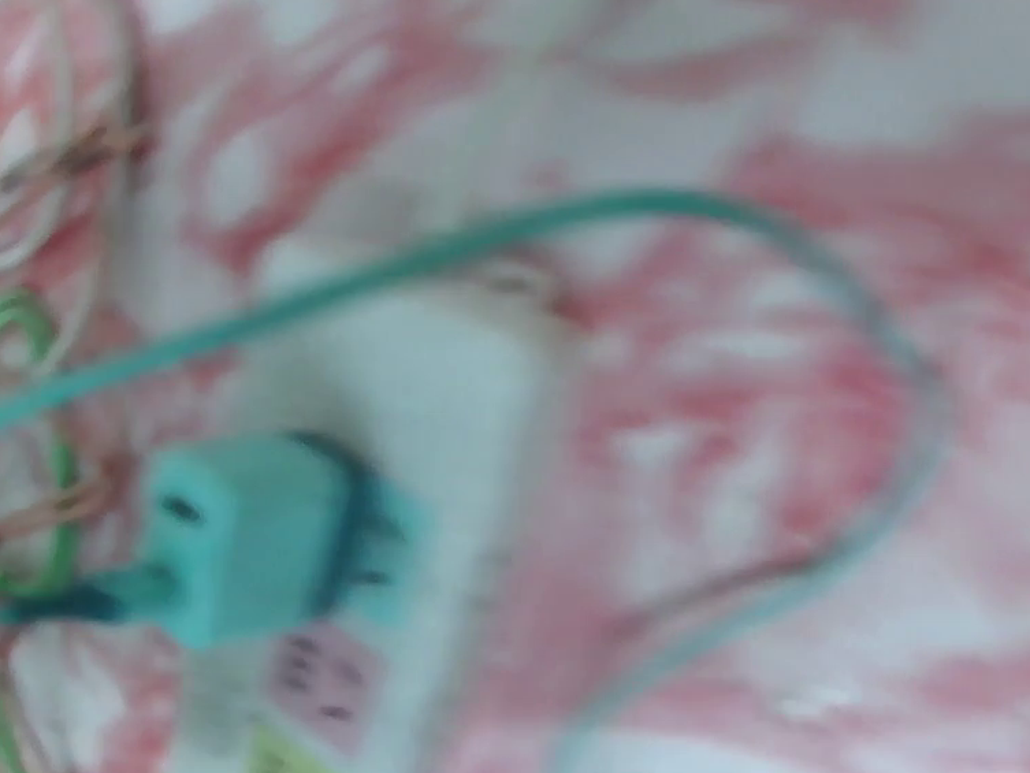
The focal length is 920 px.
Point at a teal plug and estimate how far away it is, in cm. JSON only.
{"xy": [253, 521], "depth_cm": 17.7}
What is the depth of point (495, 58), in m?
0.214
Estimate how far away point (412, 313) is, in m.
0.199
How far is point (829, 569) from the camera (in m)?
0.187
